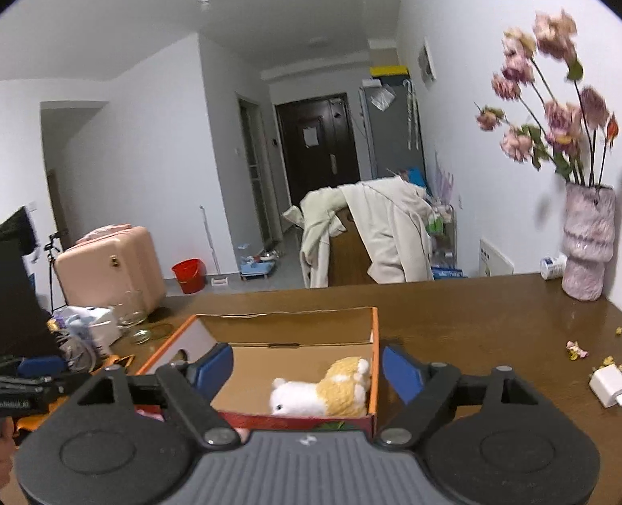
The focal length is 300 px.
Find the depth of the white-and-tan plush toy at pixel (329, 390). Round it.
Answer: Depth: 31 centimetres.
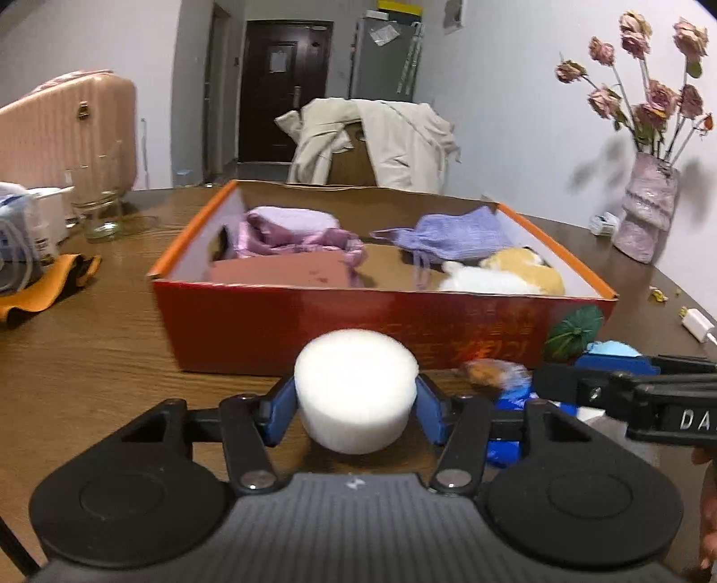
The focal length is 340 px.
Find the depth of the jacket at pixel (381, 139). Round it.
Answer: Depth: 102 centimetres.
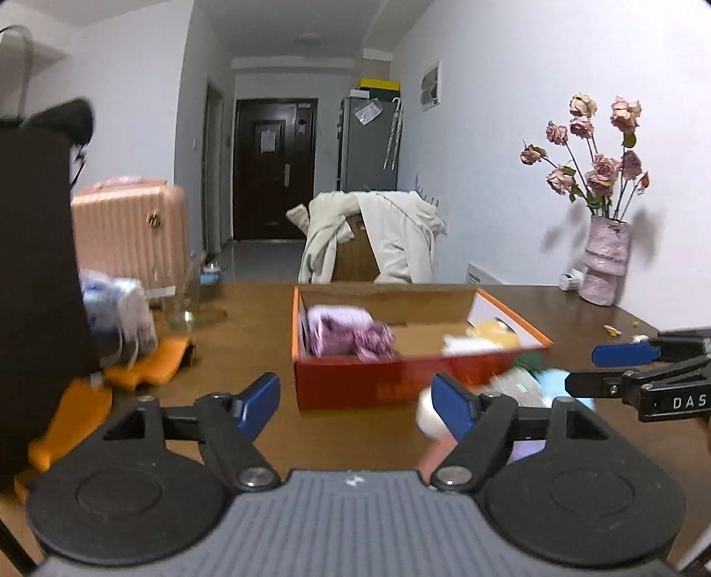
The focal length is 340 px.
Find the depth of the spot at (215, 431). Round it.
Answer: Depth: 8 centimetres.
